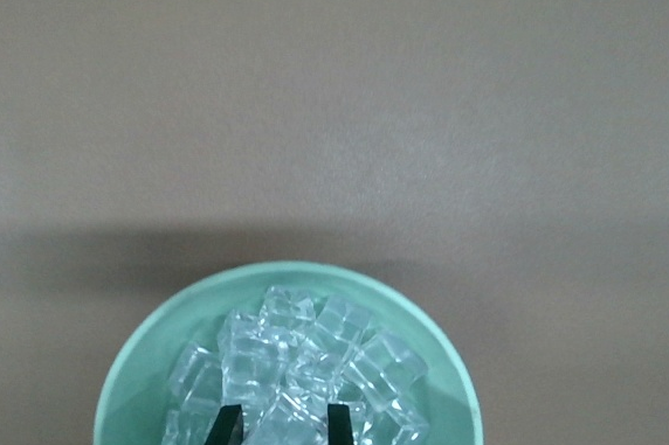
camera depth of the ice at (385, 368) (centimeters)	18.2
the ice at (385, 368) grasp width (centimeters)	2.6
